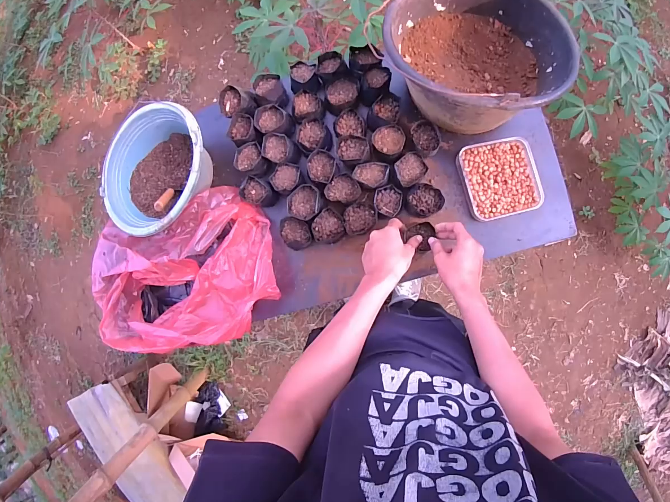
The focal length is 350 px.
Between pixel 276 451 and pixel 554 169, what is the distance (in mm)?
726

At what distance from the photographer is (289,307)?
72.9 cm

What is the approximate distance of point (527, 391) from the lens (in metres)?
0.372

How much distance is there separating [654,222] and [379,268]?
1.679 meters

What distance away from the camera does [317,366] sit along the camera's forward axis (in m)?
0.391

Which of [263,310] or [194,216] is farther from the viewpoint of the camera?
[263,310]

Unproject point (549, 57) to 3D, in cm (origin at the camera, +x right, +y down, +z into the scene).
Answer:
(37.5, -37.7, 48.2)

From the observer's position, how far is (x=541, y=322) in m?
1.354

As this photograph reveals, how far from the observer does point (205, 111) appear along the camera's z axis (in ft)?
5.156

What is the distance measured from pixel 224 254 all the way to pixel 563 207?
27.92 inches

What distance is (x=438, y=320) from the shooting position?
530mm

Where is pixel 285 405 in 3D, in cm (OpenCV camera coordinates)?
(-6.0, 16.5, 34.8)

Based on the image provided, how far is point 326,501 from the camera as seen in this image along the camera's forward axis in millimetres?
204

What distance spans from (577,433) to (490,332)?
5.544ft

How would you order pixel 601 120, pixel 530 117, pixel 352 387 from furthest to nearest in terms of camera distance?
pixel 601 120, pixel 530 117, pixel 352 387

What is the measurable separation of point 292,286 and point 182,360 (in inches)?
46.34

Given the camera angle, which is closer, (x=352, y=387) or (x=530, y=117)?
(x=352, y=387)

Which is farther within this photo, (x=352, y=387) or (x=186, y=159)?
(x=186, y=159)

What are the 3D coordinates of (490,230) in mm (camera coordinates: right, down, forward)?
(308, -44, 644)

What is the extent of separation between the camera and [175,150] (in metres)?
0.709

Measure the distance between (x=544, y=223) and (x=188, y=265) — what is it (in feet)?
2.436

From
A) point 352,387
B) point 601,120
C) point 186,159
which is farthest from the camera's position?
point 601,120

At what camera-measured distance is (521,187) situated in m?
0.609
